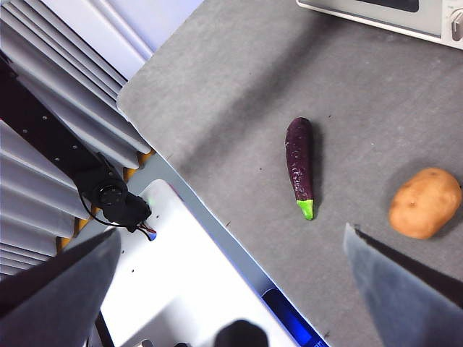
Is the width of the eggplant at (299, 135) under 80 mm?
=> yes
right or left: where does the eggplant at (299, 135) have to go to get to the potato at (427, 202)?
=> right
Quick one: in the image, is the potato at (427, 202) down or up from the eggplant at (299, 135)?
=> down
